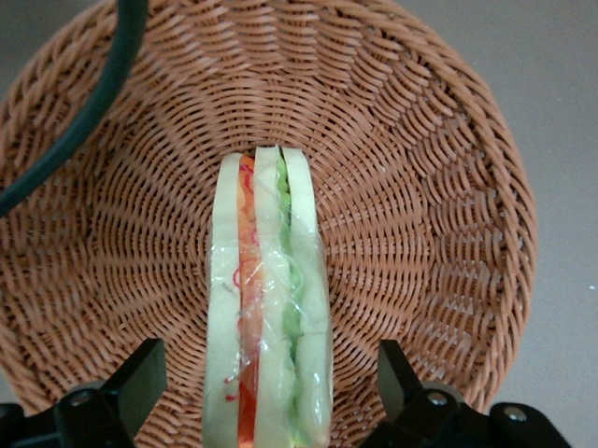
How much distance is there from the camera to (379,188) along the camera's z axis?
0.718 ft

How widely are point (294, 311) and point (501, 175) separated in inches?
4.73

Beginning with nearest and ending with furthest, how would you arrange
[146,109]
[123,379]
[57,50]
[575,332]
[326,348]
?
[123,379]
[326,348]
[57,50]
[146,109]
[575,332]

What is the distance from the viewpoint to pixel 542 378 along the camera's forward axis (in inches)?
9.83

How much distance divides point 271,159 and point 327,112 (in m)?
0.05

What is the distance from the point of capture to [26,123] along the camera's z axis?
0.602 feet

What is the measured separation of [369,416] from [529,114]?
0.704 feet

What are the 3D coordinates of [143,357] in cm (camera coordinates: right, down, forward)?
(-5.7, 4.7, 13.0)

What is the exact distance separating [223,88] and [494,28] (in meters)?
0.17

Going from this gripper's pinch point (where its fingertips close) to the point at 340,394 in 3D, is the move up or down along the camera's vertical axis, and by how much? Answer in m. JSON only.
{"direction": "down", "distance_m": 0.057}

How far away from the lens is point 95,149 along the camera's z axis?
0.709 feet

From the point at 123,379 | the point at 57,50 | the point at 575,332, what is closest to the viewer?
the point at 123,379

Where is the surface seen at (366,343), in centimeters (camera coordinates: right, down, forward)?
(4.2, 7.3, 23.2)

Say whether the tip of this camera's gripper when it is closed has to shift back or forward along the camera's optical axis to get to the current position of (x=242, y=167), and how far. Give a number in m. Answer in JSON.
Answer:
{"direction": "forward", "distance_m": 0.029}

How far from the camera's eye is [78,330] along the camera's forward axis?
0.722 ft

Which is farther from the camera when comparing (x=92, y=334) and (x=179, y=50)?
(x=92, y=334)

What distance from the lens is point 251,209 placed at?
177 mm

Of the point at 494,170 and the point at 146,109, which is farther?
the point at 146,109

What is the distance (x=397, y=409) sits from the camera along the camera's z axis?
0.12 metres

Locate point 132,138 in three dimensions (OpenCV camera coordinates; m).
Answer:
(-0.103, -0.055, 0.219)

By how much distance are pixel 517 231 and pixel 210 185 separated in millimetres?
172

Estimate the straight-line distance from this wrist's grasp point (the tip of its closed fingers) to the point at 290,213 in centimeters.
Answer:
6.2

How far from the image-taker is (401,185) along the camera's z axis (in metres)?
0.22

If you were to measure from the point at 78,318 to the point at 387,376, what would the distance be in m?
0.19

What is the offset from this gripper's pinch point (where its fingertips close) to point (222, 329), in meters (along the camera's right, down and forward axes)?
(-0.019, -0.013, -0.021)

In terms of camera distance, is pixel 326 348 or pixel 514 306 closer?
pixel 326 348

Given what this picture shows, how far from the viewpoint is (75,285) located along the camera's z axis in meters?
0.22
